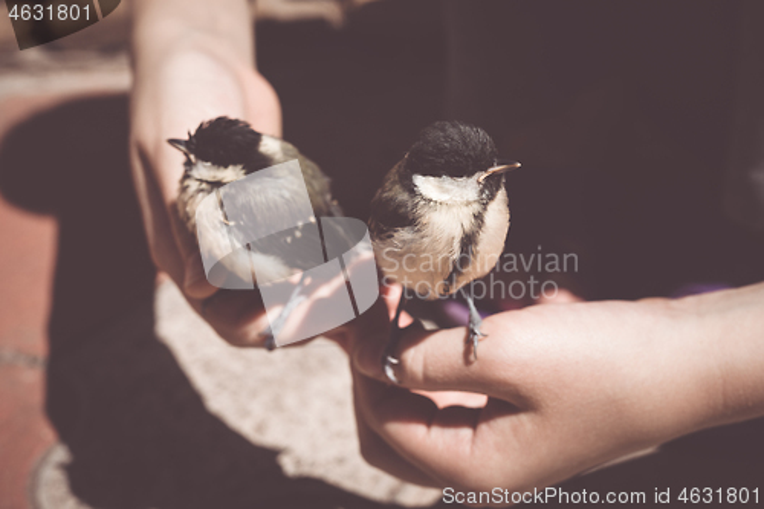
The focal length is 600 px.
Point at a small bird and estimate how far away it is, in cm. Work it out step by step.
Pixel: (440, 219)
Edge pixels: (394, 381), (465, 124)
Apparent size = sqrt((465 - 394)^2 + (381 - 124)^2) = 267 px
Real size: about 7.0 cm
Depth = focal length * real size / apparent size = 600 * 7.0 / 267 = 15.7 cm
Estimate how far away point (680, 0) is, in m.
0.234
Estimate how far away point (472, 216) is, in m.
0.158
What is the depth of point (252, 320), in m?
0.203
